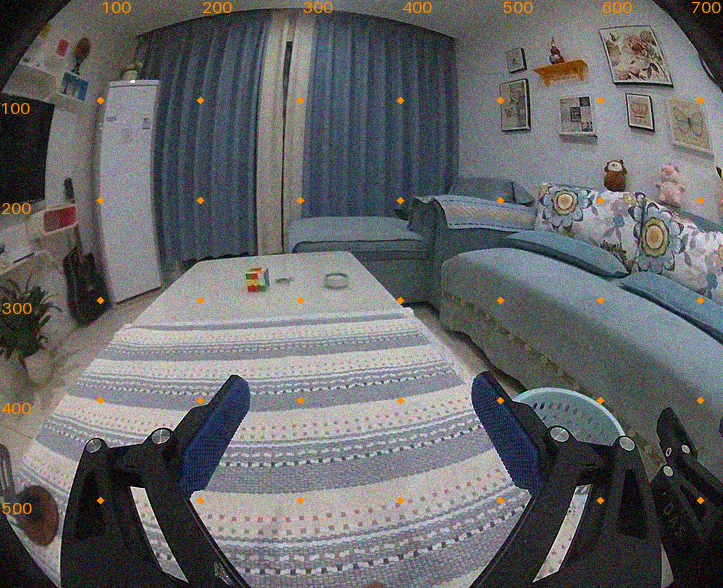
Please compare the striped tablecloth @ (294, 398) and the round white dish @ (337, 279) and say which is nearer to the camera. the striped tablecloth
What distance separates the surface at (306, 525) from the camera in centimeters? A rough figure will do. 18 cm
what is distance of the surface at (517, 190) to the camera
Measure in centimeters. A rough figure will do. 169 cm
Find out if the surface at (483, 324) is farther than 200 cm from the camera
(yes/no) no
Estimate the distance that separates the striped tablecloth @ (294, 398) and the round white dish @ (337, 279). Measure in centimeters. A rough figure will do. 46 cm
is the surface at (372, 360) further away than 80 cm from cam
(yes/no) no
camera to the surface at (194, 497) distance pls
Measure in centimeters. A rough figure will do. 18 cm
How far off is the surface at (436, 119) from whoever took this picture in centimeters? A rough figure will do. 221 cm
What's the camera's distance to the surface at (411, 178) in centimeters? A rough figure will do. 233 cm
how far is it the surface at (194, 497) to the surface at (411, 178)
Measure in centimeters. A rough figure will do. 257 cm
